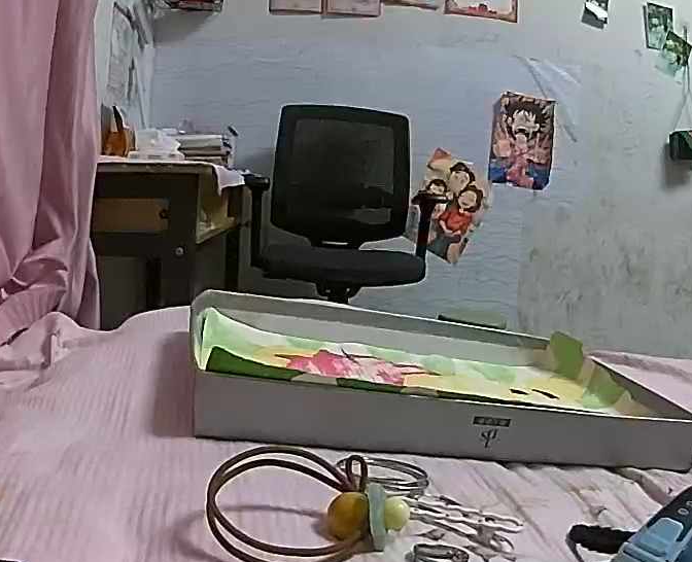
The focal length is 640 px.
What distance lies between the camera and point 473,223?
7.846 feet

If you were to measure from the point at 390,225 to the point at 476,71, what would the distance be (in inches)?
28.92

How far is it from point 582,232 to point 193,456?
2386mm

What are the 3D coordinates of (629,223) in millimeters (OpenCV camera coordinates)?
(1162, -268, 2433)

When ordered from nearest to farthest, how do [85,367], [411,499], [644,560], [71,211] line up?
[644,560], [411,499], [85,367], [71,211]

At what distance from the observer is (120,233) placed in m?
1.159

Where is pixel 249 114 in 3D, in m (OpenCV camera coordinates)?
(-0.344, -0.619, 2.271)

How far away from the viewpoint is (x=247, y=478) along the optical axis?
26.2cm

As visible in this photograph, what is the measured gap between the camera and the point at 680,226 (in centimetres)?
244.8

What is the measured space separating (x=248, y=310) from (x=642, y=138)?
2.348m

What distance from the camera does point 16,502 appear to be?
21.1cm

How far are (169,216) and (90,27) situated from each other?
0.396 m

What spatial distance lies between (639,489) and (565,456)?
53 millimetres

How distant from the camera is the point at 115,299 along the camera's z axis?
1.342 m

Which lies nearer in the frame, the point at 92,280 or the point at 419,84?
the point at 92,280

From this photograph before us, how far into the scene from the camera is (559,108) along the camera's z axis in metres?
2.362

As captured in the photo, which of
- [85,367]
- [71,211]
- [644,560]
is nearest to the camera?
[644,560]

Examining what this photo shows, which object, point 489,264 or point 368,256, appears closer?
point 368,256

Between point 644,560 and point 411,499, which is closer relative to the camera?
point 644,560

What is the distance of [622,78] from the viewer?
236.0cm

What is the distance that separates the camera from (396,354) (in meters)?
0.570

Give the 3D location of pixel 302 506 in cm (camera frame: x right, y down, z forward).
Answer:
(-1.7, 8.9, 23.9)

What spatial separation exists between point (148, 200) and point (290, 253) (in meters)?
0.776
